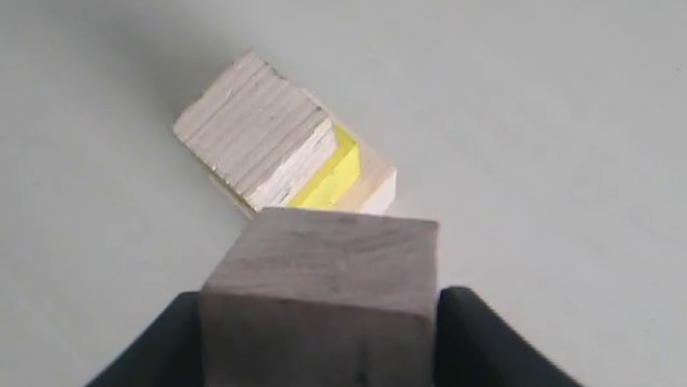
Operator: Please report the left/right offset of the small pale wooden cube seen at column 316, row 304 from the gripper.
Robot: left: 0.002 m
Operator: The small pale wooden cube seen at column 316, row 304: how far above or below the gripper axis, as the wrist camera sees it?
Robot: up: 0.019 m
